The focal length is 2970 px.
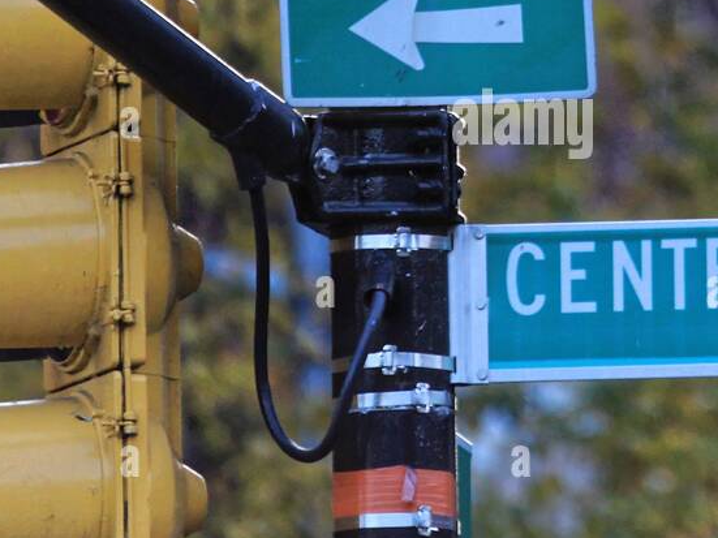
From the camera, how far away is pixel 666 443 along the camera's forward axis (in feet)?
58.3

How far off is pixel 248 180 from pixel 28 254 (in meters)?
0.53

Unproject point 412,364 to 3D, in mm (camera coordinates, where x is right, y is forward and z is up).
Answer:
(107, 5944, -190)

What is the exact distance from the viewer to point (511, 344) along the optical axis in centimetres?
603

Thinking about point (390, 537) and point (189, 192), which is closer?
point (390, 537)

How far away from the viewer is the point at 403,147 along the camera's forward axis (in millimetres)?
6066

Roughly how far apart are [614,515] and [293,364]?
2.30 m

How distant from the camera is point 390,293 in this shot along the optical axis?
19.5 ft

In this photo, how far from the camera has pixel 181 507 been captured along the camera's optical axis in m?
5.78

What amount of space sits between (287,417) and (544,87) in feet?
34.0

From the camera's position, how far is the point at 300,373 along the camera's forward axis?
16362mm

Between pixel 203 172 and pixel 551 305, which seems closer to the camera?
pixel 551 305

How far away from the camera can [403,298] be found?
597 cm

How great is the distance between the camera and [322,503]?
16.7m

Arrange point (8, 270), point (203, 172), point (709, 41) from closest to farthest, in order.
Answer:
1. point (8, 270)
2. point (203, 172)
3. point (709, 41)

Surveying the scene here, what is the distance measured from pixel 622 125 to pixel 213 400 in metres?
7.45

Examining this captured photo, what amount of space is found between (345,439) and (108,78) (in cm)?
86

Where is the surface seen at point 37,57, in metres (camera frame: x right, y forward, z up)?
(-0.63, 5.85, 0.41)

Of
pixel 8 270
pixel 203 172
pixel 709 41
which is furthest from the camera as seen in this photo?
pixel 709 41

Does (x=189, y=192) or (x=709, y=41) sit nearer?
(x=189, y=192)

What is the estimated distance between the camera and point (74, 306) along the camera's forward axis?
5.78 m

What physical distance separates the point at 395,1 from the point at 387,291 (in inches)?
24.4

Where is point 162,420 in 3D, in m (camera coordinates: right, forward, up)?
(-0.38, 5.75, -0.29)
